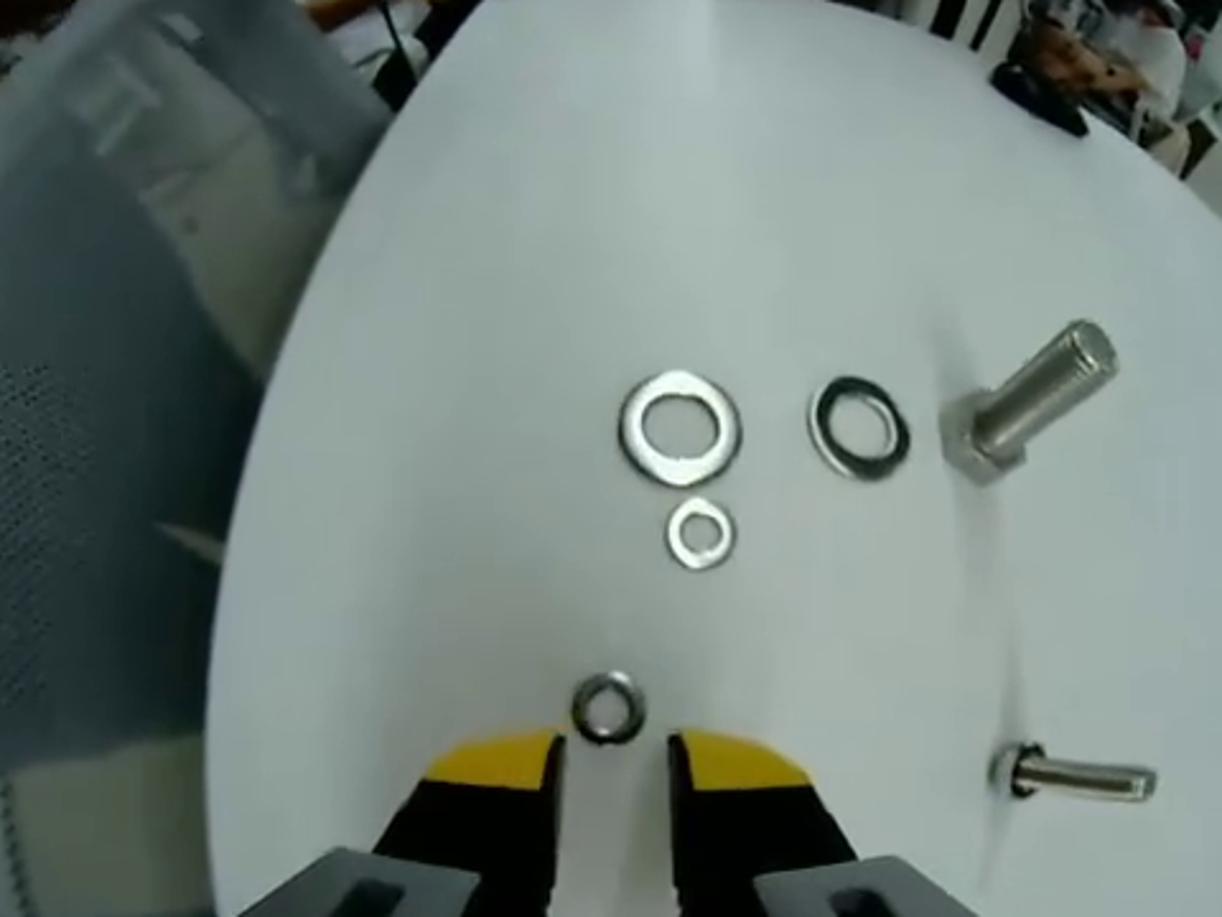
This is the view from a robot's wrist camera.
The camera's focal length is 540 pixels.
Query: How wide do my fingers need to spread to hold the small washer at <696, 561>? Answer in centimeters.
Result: About 1.8 cm, judging by the image.
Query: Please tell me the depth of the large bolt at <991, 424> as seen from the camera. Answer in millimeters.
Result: That's 130 mm.
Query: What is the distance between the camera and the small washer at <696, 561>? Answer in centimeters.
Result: I'd say 13.9 cm.
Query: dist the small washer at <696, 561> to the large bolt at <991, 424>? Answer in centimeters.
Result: Close to 10.0 cm.
